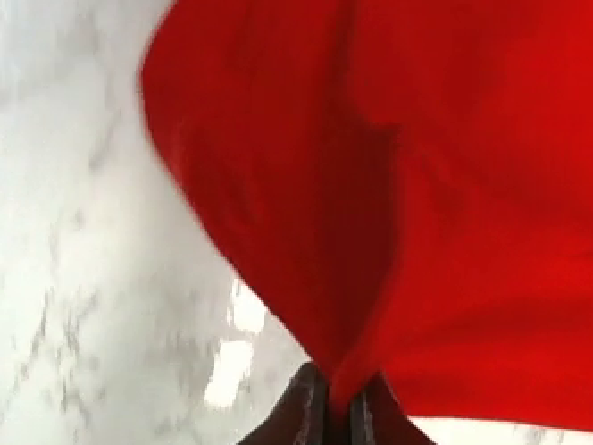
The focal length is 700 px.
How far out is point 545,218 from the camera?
25.1 centimetres

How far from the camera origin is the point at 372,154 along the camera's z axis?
23.4cm

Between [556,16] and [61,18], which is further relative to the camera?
[556,16]

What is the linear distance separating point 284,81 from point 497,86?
0.235 ft

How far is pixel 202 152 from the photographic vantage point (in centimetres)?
22.3

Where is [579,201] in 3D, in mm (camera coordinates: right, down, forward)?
(104, -8, 251)

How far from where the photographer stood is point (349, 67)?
22.3 centimetres

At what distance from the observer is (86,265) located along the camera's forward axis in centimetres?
23.3

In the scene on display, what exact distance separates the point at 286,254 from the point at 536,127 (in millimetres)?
97

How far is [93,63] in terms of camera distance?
21.5 centimetres

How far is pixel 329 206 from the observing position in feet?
0.774

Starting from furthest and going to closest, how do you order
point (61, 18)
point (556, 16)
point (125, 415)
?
point (125, 415) > point (556, 16) > point (61, 18)

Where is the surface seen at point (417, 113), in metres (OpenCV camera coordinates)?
(0.040, -0.035, 0.232)

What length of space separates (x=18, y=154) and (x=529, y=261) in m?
0.177

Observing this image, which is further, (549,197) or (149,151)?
(549,197)

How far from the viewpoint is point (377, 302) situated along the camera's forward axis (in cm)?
24.0

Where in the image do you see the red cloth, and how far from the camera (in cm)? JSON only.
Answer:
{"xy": [568, 143], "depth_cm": 24.4}

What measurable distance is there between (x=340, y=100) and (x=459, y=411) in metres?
0.138
